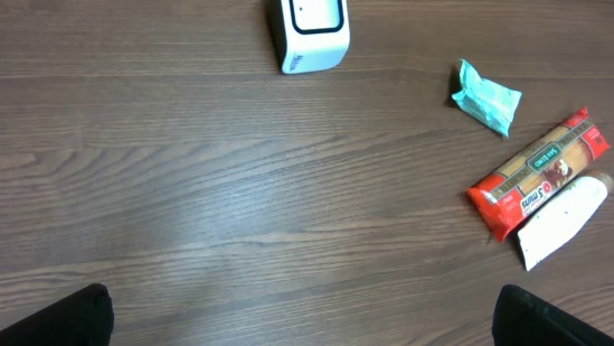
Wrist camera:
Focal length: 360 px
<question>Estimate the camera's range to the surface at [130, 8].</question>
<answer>0.452 meters.</answer>
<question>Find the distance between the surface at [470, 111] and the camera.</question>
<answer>0.585 meters.</answer>
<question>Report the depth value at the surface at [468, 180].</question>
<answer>0.566 meters.</answer>
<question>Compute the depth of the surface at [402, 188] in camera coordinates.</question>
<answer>0.524 meters.</answer>
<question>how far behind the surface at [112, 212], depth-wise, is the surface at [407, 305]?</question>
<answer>0.092 meters.</answer>
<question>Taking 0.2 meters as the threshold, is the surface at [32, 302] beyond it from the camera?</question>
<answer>Yes.</answer>
